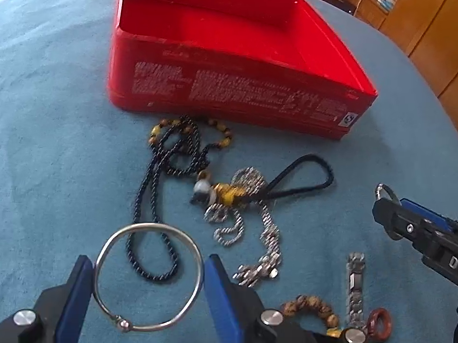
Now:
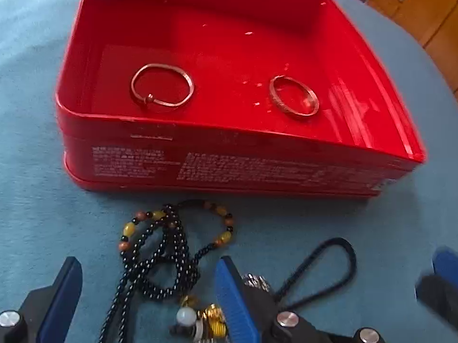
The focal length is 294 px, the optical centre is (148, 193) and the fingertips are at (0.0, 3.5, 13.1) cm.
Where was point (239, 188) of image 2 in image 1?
[233, 109]
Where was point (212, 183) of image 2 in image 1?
[214, 103]
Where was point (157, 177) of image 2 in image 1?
[176, 94]
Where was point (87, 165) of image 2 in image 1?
[129, 81]
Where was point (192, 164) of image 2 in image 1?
[200, 81]
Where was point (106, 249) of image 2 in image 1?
[138, 144]
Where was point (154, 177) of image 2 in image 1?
[173, 94]
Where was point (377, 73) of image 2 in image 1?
[338, 45]
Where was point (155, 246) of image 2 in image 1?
[175, 142]
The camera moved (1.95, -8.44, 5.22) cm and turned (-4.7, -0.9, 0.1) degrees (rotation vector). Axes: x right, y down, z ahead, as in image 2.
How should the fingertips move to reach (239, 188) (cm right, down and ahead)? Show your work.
In image 1: (233, 109)
Lens distortion: too large to triangulate
Depth ≈ 16.8 cm
Right of the camera ≈ 5.4 cm
Down from the camera ≈ -0.3 cm
Offset = (right, down, depth) - fingertips = (5.4, -0.3, 16.8) - (0.0, 3.5, 13.1) = (5.4, -3.8, 3.7) cm
Would closing now pinch that exact spot? no
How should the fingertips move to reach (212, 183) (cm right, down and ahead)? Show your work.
In image 1: (214, 103)
Lens distortion: small
Corrected for the turn = (214, 103) rotated by (4.7, 0.9, -0.1) degrees = (221, 75)
Shift in y = 75 - 183 = -108 px
Pixels from centre = 75 - 193 = -118 px
Depth = (focal length × move down - pixels from centre × move ahead) / shift = (294 × (-8.44) - (-118) × 5.22) / (-108) = (-2481.36 - (-615.96)) / (-108) = -1865.4 / (-108) = 17.3 cm
Right of the camera = (x - centre x) × depth / focal length = (212 - 148) × 17.3 / 294 = 3.8 cm
Down from the camera = (y - centre y) × depth / focal length = (183 - 193) × 17.3 / 294 = -0.6 cm
Offset = (right, down, depth) - fingertips = (3.8, -0.6, 17.3) - (0.0, 3.5, 13.1) = (3.8, -4.1, 4.2) cm
Would closing now pinch that exact spot? no
